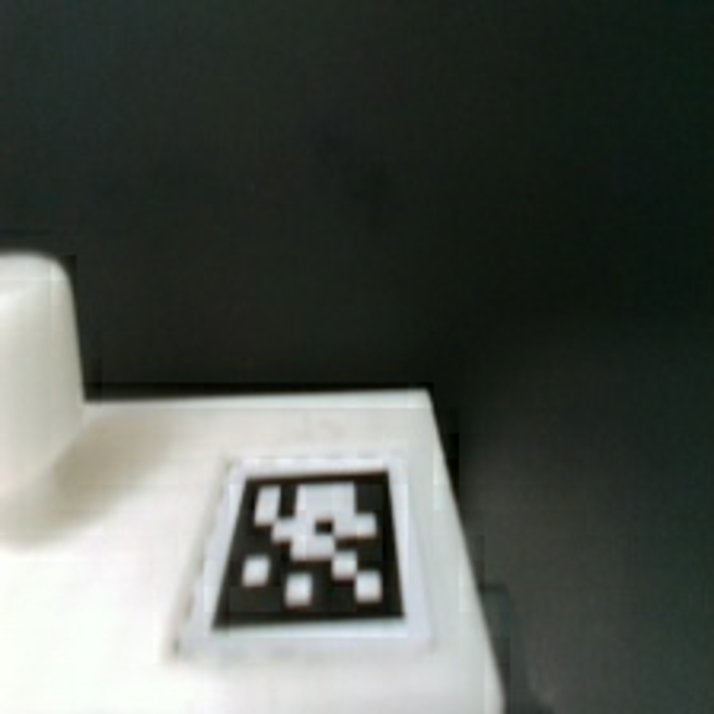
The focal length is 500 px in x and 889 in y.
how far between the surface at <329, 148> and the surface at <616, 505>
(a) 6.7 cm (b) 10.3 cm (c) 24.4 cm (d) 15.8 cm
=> a
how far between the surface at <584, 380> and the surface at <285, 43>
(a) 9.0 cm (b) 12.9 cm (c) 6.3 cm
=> c
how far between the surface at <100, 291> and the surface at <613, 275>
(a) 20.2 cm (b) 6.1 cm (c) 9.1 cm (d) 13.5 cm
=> c
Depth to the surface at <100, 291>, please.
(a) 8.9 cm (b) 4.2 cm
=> a
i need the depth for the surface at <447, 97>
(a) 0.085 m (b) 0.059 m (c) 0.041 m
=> a
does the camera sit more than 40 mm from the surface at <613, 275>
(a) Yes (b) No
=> a
